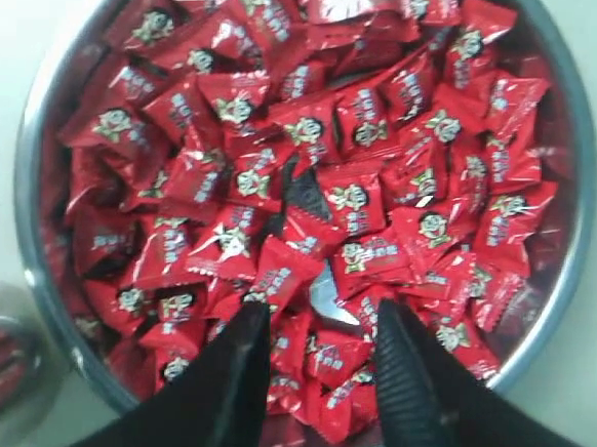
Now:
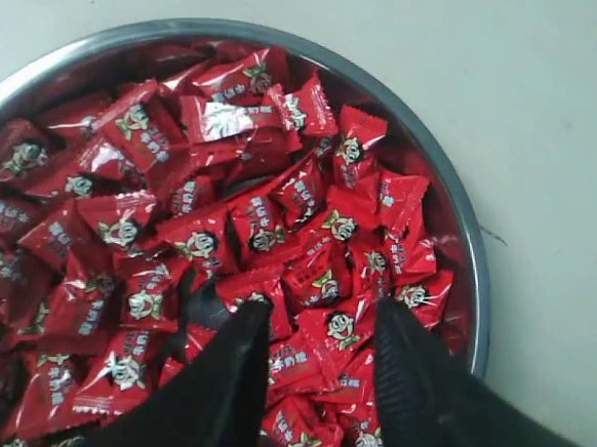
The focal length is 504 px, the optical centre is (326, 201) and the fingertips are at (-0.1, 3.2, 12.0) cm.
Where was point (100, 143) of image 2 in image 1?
[222, 18]
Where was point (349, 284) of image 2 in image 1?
[445, 187]
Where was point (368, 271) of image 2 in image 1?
[468, 175]
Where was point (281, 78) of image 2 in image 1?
out of view
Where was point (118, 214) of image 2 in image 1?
[234, 93]
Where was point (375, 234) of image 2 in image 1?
[478, 139]
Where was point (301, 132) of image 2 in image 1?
[420, 21]
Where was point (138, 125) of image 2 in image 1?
[262, 1]
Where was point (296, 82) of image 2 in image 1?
out of view
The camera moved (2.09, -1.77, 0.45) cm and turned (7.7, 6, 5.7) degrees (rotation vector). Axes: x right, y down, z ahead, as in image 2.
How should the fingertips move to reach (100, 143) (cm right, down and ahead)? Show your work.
Match in image 1: (222, 18)
Lens distortion: small
With the camera's turn undone = (222, 18) rotated by (-7.7, -6, -5.7) degrees = (156, 101)
Parallax in x = 156 − 100 = 56 px
Pixels from centre = 156 − 326 = -170 px
Depth = (focal length × move right − pixels from centre × move ahead) ÷ parallax = (504 × 2.09 − (-170) × 0.45) ÷ 56 = (1053.36 − (-76.5)) ÷ 56 = 1129.86 ÷ 56 = 20.2 cm
Right of the camera = (x − centre x) × depth ÷ focal length = (100 − 326) × 20.2 ÷ 504 = -9.1 cm
Down from the camera = (y − centre y) × depth ÷ focal length = (143 − 201) × 20.2 ÷ 504 = -2.3 cm
From the fingertips = (right, down, depth) − fingertips = (-9.1, -2.3, 20.2) − (-0.1, 3.2, 12.0) = (-9.0, -5.5, 8.2) cm
Would the fingertips close on that exact spot? no
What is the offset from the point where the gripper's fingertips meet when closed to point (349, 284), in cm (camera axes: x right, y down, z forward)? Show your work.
Match in image 1: (445, 187)
Lens distortion: small
With the camera's turn undone = (445, 187) rotated by (-7.7, -6, -5.7) degrees = (392, 246)
Parallax in x = 392 − 349 = 43 px
Pixels from centre = 392 − 326 = 66 px
Depth = (focal length × move right − pixels from centre × move ahead) ÷ parallax = (504 × 2.09 − 66 × 0.45) ÷ 43 = (1053.36 − 29.7) ÷ 43 = 1023.66 ÷ 43 = 23.8 cm
Right of the camera = (x − centre x) × depth ÷ focal length = (349 − 326) × 23.8 ÷ 504 = 1.1 cm
Down from the camera = (y − centre y) × depth ÷ focal length = (284 − 201) × 23.8 ÷ 504 = 3.9 cm
From the fingertips = (right, down, depth) − fingertips = (1.1, 3.9, 23.8) − (-0.1, 3.2, 12.0) = (1.2, 0.7, 11.8) cm
Would the fingertips close on that exact spot? no
